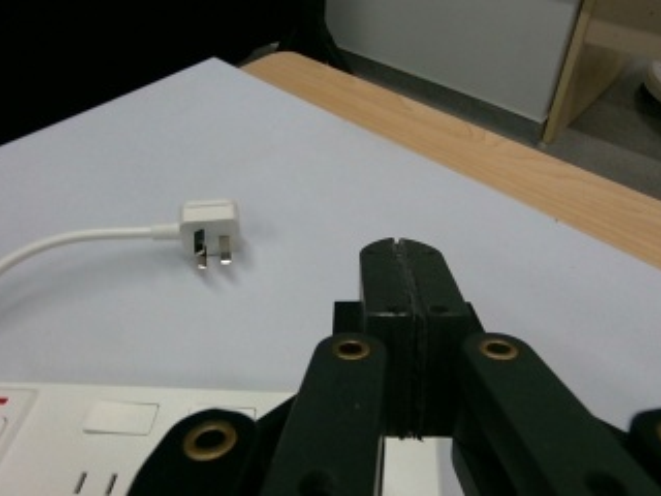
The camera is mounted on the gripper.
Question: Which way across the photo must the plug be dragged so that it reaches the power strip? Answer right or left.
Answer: left

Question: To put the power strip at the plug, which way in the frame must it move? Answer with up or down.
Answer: up

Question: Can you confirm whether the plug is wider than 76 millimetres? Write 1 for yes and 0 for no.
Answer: 0

